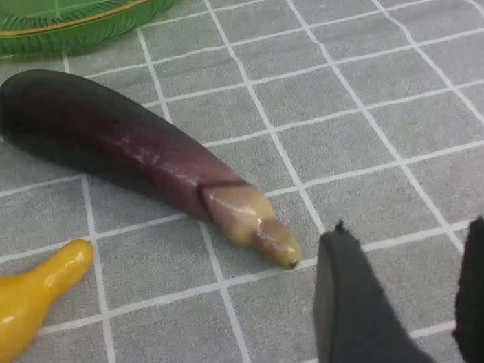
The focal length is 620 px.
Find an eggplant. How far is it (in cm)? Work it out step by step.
Pixel: (71, 121)
Endpoints: (141, 193), (171, 124)
Size in the image = √((171 − 141)² + (193 − 124)²) = 75 px
Real size ≈ 3.3 cm
Distance from the camera = focal length × real size / size in the image = 620 × 3.3 / 75 = 27.3 cm
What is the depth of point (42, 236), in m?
0.28
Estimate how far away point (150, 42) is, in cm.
37.6
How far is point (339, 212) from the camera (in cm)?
26.7
